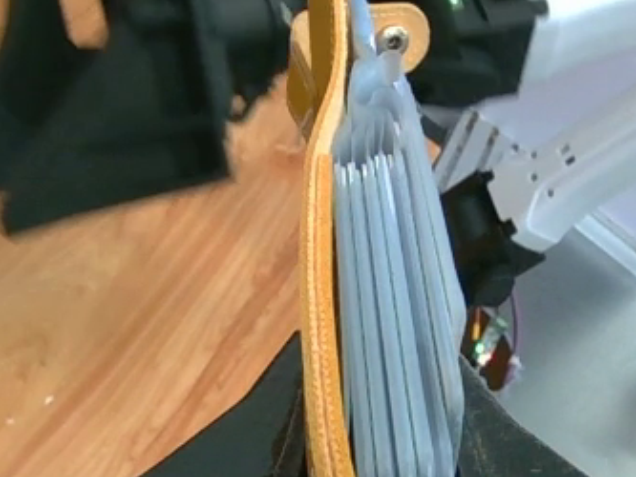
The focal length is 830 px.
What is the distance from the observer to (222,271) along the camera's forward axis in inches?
25.49

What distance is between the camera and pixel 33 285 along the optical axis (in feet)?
1.861

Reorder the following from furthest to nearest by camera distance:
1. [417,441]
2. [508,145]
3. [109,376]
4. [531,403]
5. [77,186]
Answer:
[508,145] → [531,403] → [109,376] → [77,186] → [417,441]

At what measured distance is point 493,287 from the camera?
631 mm

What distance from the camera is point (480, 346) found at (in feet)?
2.432

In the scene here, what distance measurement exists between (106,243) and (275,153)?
0.197 m

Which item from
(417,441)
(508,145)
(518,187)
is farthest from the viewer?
(508,145)

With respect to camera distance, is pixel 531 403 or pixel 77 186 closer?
pixel 77 186

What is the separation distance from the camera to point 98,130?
287 mm

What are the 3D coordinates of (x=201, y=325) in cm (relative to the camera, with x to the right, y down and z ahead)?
(-8.3, 6.4, 61.1)

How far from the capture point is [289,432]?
0.326 feet

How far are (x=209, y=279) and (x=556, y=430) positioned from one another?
13.51 inches

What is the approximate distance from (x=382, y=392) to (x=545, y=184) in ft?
1.687

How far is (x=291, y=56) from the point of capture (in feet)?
1.189

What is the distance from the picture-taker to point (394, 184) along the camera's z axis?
4.24 inches

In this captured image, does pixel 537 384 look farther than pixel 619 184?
Yes

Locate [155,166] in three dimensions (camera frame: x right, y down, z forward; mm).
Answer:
(-58, -26, 305)

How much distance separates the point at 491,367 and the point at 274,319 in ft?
0.702

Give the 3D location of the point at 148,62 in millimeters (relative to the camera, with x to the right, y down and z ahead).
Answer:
(-58, -61, 294)

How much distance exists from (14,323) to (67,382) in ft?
0.169

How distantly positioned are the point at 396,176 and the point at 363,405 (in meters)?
0.032

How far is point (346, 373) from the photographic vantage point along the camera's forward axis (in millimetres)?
95

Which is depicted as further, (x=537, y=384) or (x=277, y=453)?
(x=537, y=384)
